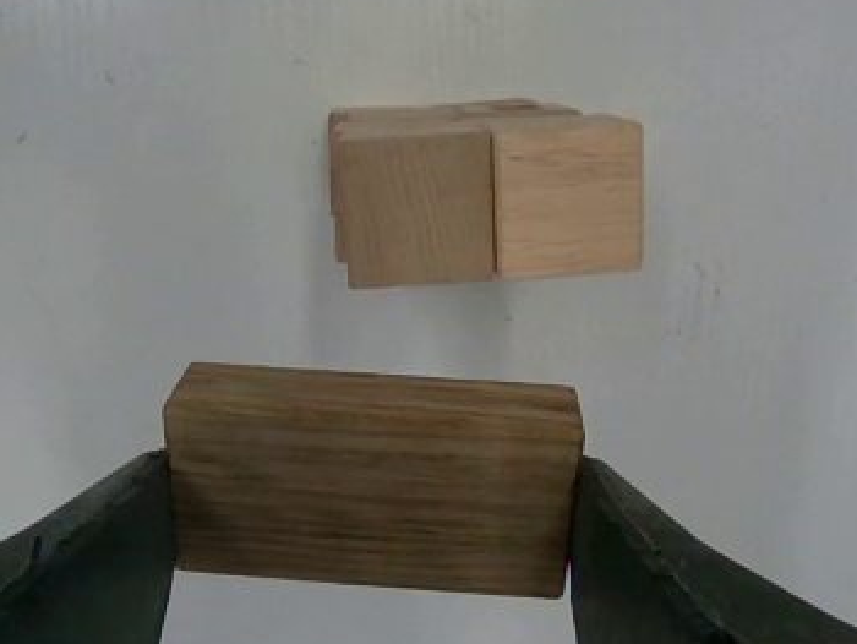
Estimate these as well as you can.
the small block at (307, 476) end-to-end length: 57 mm
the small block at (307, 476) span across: 31 mm
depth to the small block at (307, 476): 137 mm
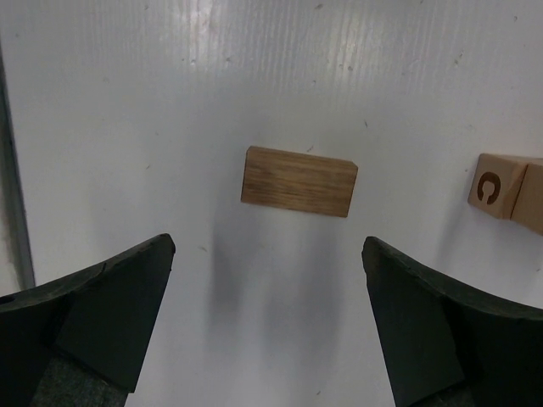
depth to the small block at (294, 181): 178 mm
